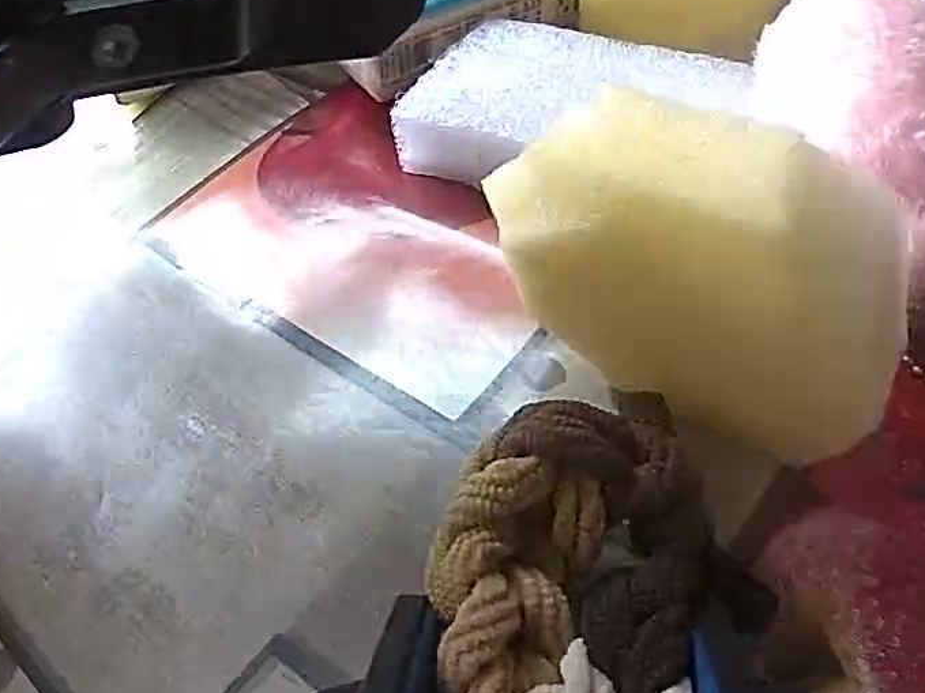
What would a ruler say the yellow sponge at (707, 256) is, lengthwise?
(a) 4 centimeters (b) 7 centimeters (c) 12 centimeters
b
how far away is the yellow sponge at (707, 256) from the camera in this shot
(a) 11 centimeters (b) 8 centimeters (c) 4 centimeters (d) 5 centimeters
a
Depth estimate for the pink fluffy pom-pom, please.
(a) 14 centimeters (b) 9 centimeters
a
